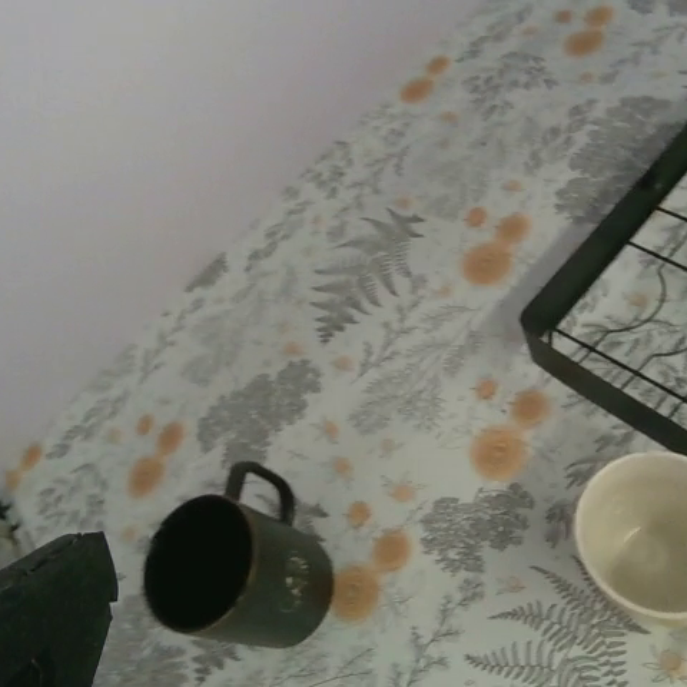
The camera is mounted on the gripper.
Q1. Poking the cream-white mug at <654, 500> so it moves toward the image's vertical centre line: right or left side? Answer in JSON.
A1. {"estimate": "right"}

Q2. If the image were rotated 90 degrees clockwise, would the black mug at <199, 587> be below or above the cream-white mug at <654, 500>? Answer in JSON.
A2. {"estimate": "above"}

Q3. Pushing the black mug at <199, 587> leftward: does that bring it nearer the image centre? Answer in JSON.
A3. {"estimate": "no"}

